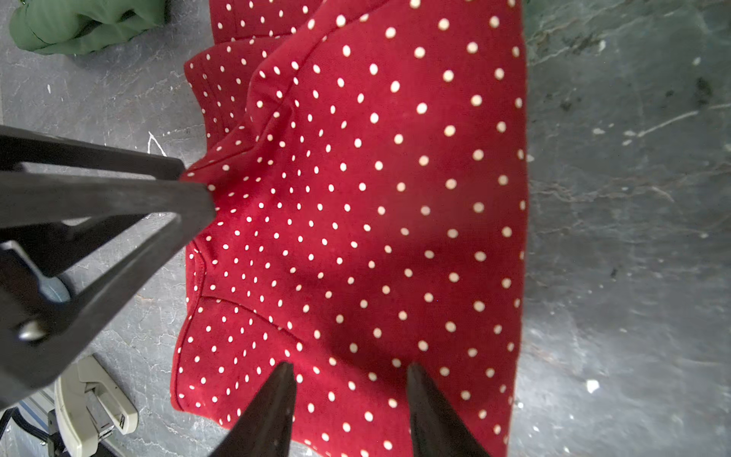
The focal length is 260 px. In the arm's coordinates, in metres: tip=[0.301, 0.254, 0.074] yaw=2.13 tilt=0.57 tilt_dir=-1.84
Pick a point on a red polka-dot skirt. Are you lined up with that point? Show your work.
Red polka-dot skirt: at (356, 267)
Going straight down, the gripper lands at: (366, 356)
Error right in the picture ~ -0.010 m
Error up in the picture ~ 0.032 m
Picture right, in the arm's axes = (cos(yaw), sin(yaw)) = (cos(2.13), sin(2.13)) = (-0.531, 0.848)
Picture up, in the arm's axes = (-sin(yaw), cos(yaw)) = (-0.848, -0.531)
Move = error right * picture right + error up * picture up = -0.010 * (-0.531, 0.848) + 0.032 * (-0.848, -0.531) = (-0.022, -0.025) m
Target = tip + move = (0.301, 0.254) + (-0.022, -0.025) = (0.279, 0.229) m
Length of the move = sqrt((-0.022)**2 + (-0.025)**2) = 0.033 m
Lined up (within 0.02 m)? 0.033 >= 0.02, so no
